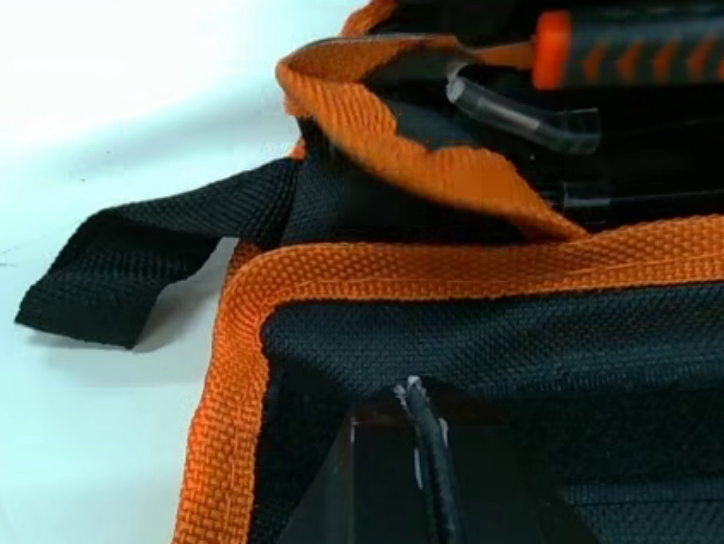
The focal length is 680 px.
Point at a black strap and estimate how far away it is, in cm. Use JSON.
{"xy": [122, 272], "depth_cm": 12.2}
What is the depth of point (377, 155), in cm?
10.1
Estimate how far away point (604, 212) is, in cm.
11.1
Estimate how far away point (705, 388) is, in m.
0.095
